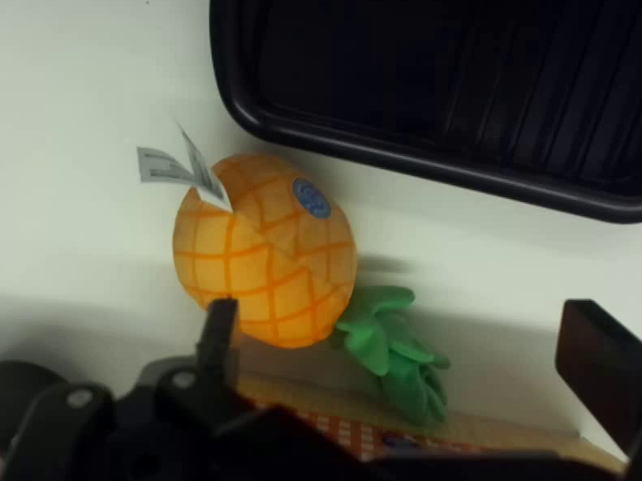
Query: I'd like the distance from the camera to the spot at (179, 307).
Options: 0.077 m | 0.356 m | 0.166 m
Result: 0.356 m
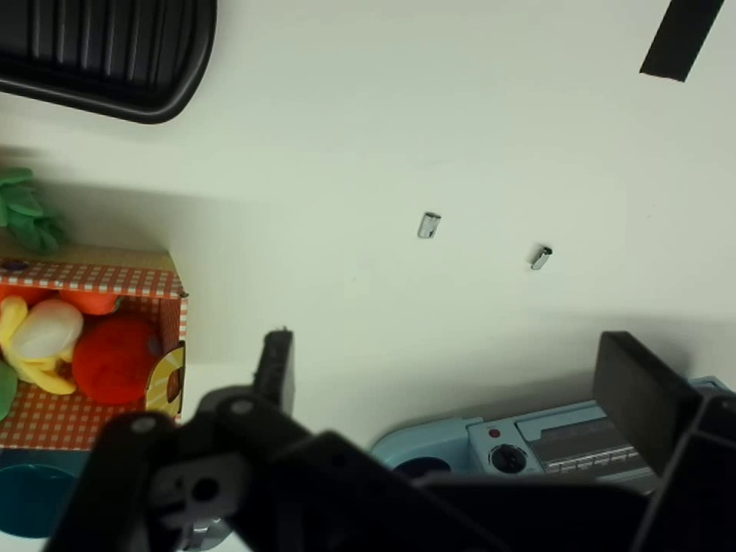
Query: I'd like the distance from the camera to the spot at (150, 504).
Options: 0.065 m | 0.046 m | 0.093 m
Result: 0.093 m
